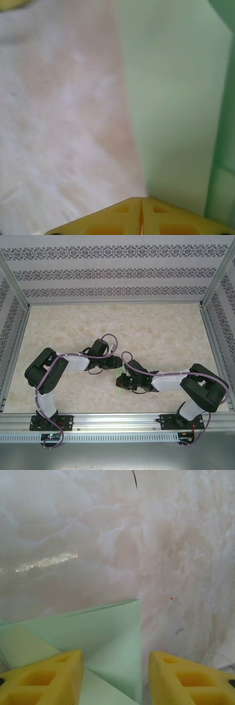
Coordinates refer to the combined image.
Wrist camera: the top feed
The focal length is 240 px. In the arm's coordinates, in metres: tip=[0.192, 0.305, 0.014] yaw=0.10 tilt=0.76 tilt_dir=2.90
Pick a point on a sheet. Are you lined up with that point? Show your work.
Sheet: at (177, 105)
Where the gripper would land, going straight down: (149, 205)
Offset right in the image: about 0.014 m
Offset up in the image: about 0.043 m
Image right, in the arm's axes = (cos(yaw), sin(yaw)) = (cos(0.10), sin(0.10)) = (0.995, 0.100)
Image up, in the arm's axes = (-sin(yaw), cos(yaw)) = (-0.100, 0.995)
Move = offset right * image right + offset up * image up = 0.014 * (0.995, 0.100) + 0.043 * (-0.100, 0.995) = (0.010, 0.044) m
Target = tip + move = (0.192, 0.305) + (0.010, 0.044) = (0.202, 0.349) m
Length of the move = sqrt(0.010^2 + 0.044^2) = 0.045 m
Lined up (within 0.02 m)? 0.045 >= 0.02, so no
